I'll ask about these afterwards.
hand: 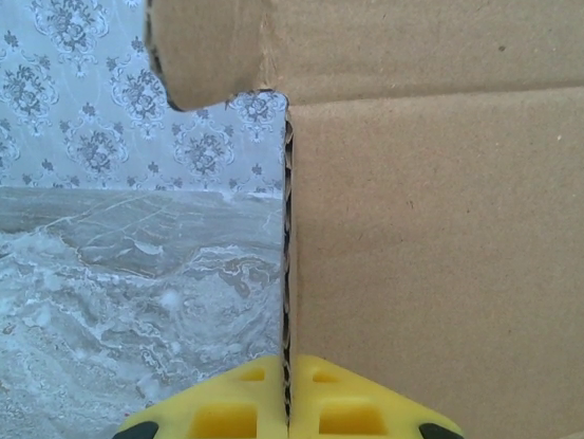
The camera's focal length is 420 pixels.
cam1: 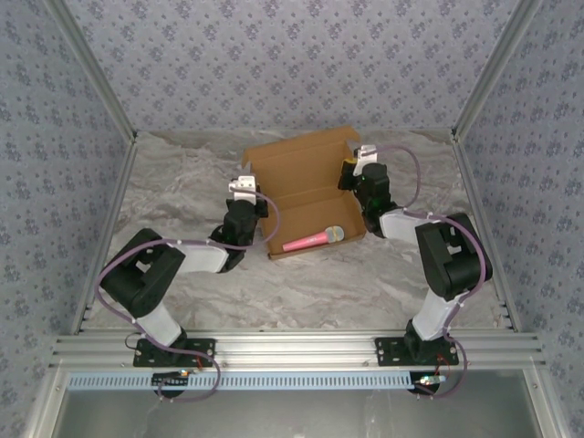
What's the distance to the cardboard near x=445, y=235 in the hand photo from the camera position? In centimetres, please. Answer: approximately 11.2 centimetres
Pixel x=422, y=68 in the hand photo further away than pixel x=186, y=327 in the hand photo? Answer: no
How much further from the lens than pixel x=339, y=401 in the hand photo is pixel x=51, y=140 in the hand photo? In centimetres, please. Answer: approximately 36.5 centimetres
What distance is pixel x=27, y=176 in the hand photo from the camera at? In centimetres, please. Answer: approximately 45.6 centimetres
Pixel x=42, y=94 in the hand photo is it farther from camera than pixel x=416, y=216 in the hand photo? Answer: yes
